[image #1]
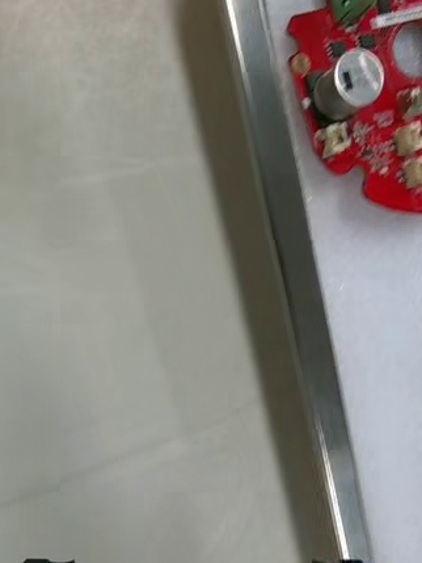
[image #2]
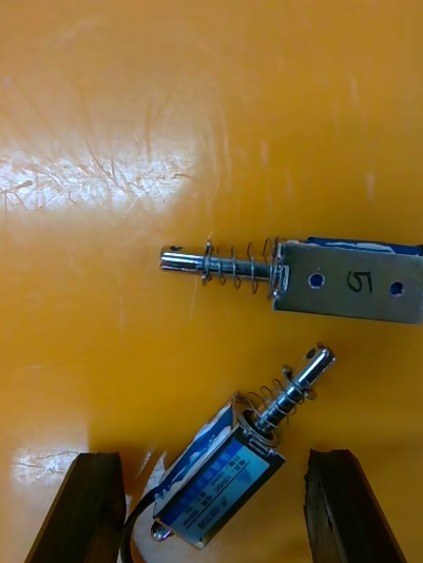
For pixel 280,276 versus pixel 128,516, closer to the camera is pixel 280,276.
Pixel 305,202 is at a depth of 9.2 cm.
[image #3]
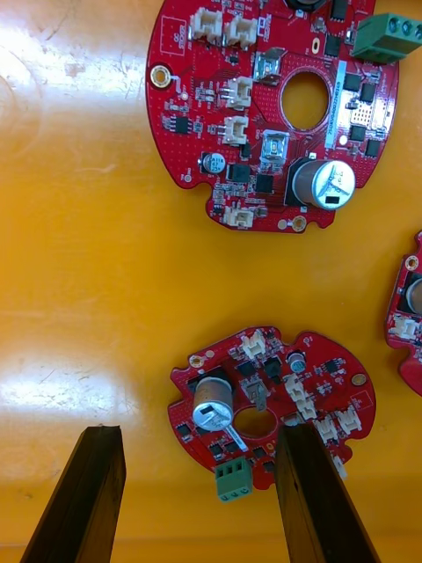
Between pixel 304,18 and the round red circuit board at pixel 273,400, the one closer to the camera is pixel 304,18.
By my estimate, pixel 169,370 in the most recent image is 15.3 cm from the camera.
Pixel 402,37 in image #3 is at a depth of 10.5 cm.
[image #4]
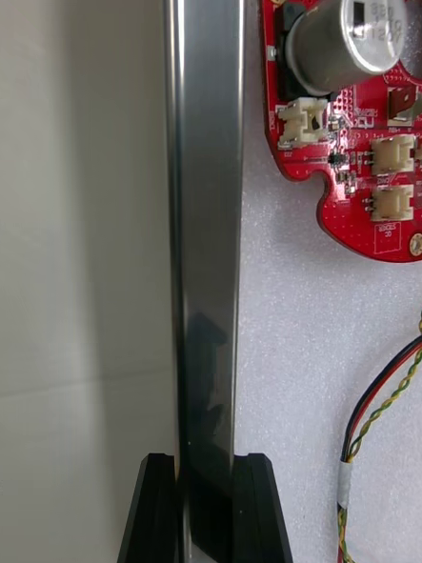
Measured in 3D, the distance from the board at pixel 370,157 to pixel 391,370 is 9.6 cm.
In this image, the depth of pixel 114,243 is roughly 11.0 cm.
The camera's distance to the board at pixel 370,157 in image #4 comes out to 12.7 cm.
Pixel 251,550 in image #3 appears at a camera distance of 18.7 cm.
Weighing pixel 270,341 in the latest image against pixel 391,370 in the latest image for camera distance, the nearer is pixel 270,341 in the latest image.
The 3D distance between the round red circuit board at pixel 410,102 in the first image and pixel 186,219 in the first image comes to 8.1 cm.
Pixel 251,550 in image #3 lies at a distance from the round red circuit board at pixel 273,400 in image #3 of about 10.2 cm.
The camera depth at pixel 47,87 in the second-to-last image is 11.6 cm.
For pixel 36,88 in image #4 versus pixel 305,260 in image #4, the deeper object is pixel 305,260 in image #4.
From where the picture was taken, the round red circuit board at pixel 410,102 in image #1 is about 17.2 cm away.
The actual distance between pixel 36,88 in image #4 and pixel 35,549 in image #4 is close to 15.1 cm.
